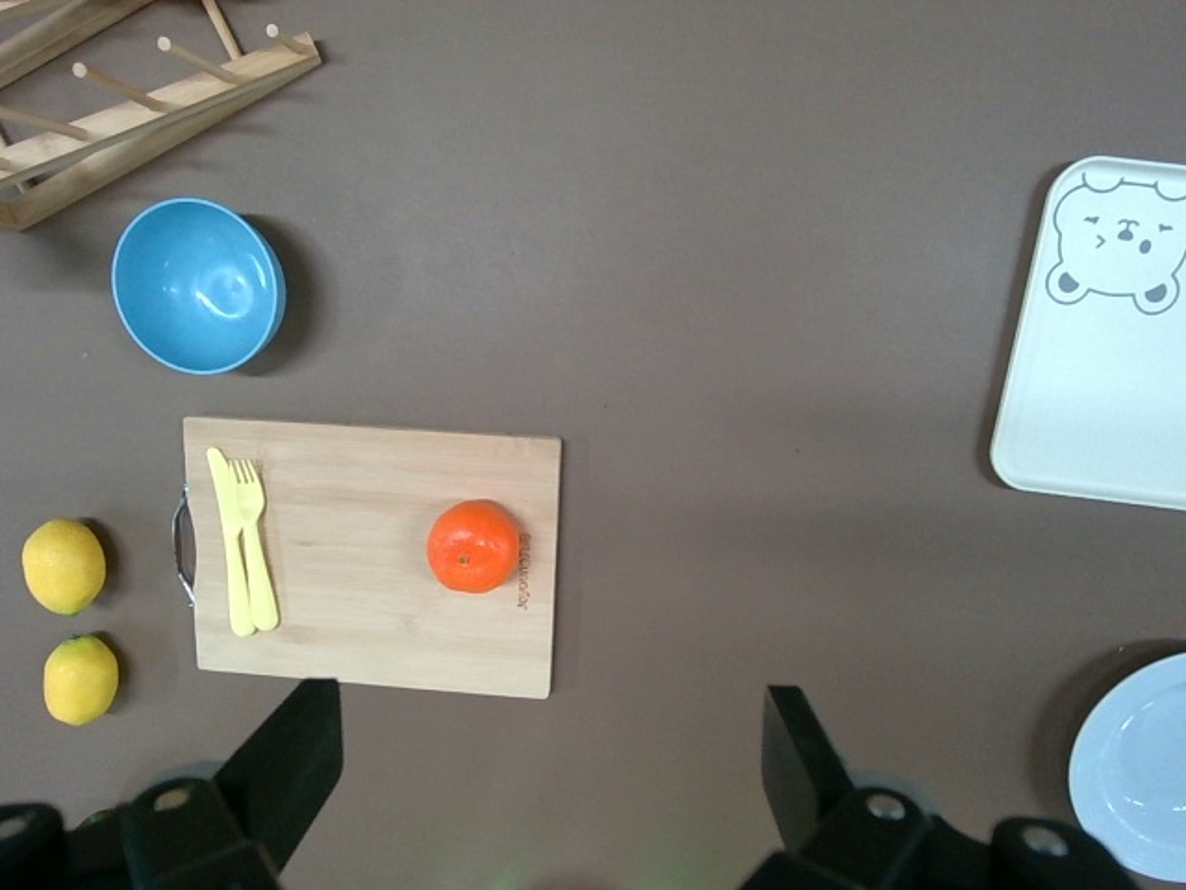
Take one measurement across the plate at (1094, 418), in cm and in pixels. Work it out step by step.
True size ≈ 27.1 cm
Opposite edges: (1088, 158), (1088, 495)
Size in the image = 495 − 158 = 337 px
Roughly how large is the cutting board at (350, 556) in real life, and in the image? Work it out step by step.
True size ≈ 32.6 cm
Opposite edges: (195, 547), (554, 568)
Size in the image = √((554 − 195)² + (568 − 547)²) = 360 px
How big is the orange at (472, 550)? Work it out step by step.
True size ≈ 7.3 cm
Opposite edges: (472, 501), (472, 592)
Size in the image = 592 − 501 = 91 px
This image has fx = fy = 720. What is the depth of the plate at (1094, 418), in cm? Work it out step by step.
Distance = focal length × true size ÷ size in the image = 720 × 27.1 ÷ 337 = 57.9 cm
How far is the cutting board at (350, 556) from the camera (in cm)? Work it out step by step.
Distance = focal length × true size ÷ size in the image = 720 × 32.6 ÷ 360 = 65.2 cm
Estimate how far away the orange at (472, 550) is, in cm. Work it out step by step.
Distance = focal length × true size ÷ size in the image = 720 × 7.3 ÷ 91 = 57.8 cm
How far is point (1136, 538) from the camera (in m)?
0.611
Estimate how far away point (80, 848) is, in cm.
10.0
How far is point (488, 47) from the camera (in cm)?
56.4
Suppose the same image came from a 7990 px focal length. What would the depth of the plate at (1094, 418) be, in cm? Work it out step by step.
Distance = focal length × true size ÷ size in the image = 7990 × 27.1 ÷ 337 = 642.5 cm
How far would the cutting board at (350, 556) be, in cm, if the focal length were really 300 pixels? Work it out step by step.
Distance = focal length × true size ÷ size in the image = 300 × 32.6 ÷ 360 = 27.2 cm
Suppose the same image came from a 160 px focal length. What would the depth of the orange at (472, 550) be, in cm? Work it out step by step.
Distance = focal length × true size ÷ size in the image = 160 × 7.3 ÷ 91 = 12.8 cm
